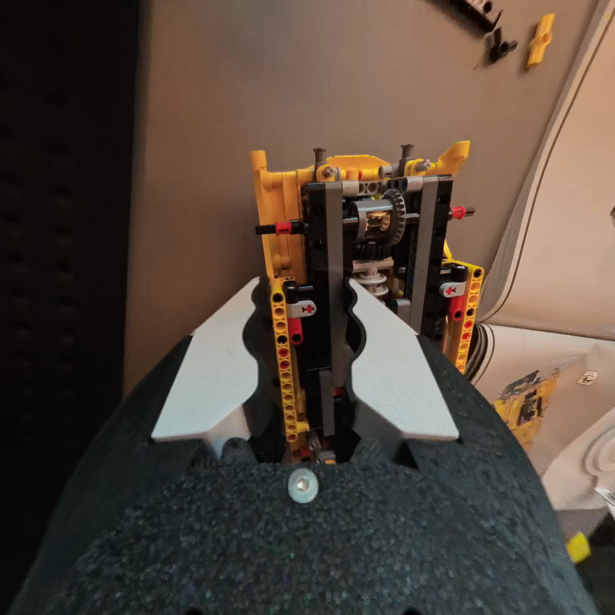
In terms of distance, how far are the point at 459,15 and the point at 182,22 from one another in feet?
0.544

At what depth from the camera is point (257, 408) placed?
7.2cm

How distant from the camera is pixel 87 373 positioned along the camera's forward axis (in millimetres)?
180

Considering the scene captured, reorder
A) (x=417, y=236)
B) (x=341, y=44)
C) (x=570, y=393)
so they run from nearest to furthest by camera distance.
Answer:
(x=417, y=236), (x=341, y=44), (x=570, y=393)

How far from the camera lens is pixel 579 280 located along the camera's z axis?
22.5cm

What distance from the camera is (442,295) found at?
0.150 m

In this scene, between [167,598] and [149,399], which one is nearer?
[167,598]

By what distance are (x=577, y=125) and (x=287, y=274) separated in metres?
0.242

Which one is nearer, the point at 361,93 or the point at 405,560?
the point at 405,560

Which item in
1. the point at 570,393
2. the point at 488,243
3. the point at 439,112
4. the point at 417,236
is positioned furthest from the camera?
the point at 570,393

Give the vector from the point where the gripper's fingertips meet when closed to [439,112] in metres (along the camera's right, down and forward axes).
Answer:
(0.091, -0.119, 0.025)

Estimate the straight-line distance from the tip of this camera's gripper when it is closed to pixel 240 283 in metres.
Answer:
0.065

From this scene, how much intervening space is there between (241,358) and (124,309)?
0.149 m

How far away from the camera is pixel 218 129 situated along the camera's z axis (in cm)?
16.0

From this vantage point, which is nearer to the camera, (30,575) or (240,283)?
(30,575)

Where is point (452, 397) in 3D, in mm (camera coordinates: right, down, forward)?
(40, 25, 71)

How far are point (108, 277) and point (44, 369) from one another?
7.7 centimetres

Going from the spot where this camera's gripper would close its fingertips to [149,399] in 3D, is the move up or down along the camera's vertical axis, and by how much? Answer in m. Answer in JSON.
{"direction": "down", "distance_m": 0.040}

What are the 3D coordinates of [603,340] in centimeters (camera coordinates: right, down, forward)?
(30.1, 3.3, 26.2)

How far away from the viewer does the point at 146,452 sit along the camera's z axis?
0.059m

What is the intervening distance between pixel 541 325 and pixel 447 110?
201 millimetres

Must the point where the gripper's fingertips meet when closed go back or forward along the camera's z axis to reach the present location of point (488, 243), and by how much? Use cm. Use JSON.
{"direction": "forward", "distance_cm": 6.3}

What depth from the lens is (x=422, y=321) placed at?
15.5 centimetres

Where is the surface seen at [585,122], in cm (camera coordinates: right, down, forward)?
(20.5, -13.6, 19.0)

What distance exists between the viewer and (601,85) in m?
0.183

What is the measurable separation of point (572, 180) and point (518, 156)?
2.02 inches

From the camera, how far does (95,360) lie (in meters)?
0.180
